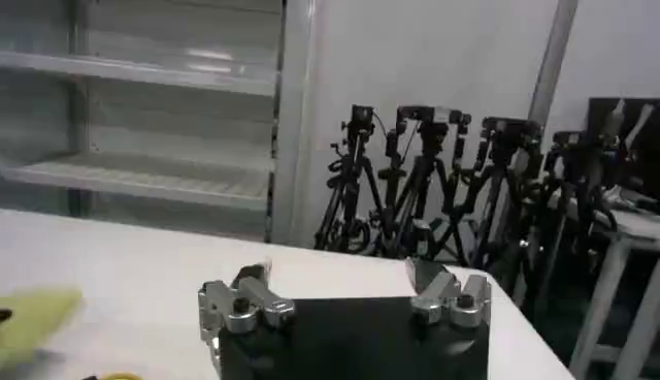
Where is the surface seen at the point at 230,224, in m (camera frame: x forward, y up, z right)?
(1.490, -0.122, -0.452)

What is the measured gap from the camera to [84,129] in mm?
1441

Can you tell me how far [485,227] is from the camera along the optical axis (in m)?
1.183

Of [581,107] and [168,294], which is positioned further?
[581,107]

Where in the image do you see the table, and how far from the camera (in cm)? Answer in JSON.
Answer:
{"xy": [134, 258], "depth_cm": 54.3}

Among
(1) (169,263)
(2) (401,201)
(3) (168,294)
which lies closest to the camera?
(3) (168,294)

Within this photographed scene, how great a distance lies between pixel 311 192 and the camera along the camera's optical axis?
63.93 inches

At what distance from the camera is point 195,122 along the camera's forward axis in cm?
141.9

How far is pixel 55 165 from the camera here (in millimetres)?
1218

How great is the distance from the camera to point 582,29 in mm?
1475

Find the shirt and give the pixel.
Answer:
(36, 315)

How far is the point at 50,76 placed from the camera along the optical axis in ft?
4.196

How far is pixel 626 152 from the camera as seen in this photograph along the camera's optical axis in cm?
115.1

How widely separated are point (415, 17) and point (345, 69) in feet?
1.212

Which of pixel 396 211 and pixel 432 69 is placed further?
pixel 432 69

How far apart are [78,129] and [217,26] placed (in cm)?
73.6

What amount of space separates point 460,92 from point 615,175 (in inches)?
27.34

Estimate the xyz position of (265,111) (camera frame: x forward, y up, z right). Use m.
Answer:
(1.392, 0.348, -0.279)

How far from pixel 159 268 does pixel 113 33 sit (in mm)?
1293
